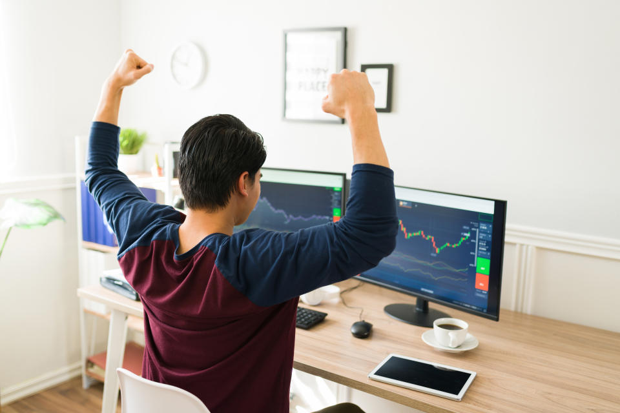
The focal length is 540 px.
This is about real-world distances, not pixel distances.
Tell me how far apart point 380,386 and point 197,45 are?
6.59 ft

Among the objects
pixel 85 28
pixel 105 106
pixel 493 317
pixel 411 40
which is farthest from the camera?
pixel 85 28

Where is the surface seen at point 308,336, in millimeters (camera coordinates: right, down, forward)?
(-5, 396, 1659)

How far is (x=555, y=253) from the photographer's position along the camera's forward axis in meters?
1.91

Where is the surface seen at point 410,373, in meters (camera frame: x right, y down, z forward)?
(0.26, 0.44, 1.42)

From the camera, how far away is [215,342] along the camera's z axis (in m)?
1.09

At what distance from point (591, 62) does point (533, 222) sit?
22.2 inches

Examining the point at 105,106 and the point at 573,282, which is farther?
the point at 573,282

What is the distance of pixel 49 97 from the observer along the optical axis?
274 cm

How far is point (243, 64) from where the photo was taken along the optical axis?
102 inches

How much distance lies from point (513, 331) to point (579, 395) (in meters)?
0.42

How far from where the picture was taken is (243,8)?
256 centimetres

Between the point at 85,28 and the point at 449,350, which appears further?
the point at 85,28

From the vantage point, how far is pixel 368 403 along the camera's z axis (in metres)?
2.15

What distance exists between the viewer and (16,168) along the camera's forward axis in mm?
2658

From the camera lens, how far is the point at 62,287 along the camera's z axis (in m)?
2.92

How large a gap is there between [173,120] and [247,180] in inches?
75.2

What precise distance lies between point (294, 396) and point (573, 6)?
5.76ft

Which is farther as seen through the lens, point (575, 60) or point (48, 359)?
point (48, 359)

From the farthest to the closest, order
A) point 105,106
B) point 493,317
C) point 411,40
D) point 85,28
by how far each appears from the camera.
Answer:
point 85,28
point 411,40
point 493,317
point 105,106

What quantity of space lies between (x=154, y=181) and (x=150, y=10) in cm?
100

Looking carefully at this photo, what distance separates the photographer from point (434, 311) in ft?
6.18

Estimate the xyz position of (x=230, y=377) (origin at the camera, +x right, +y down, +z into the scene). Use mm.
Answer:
(-163, 352, 1121)
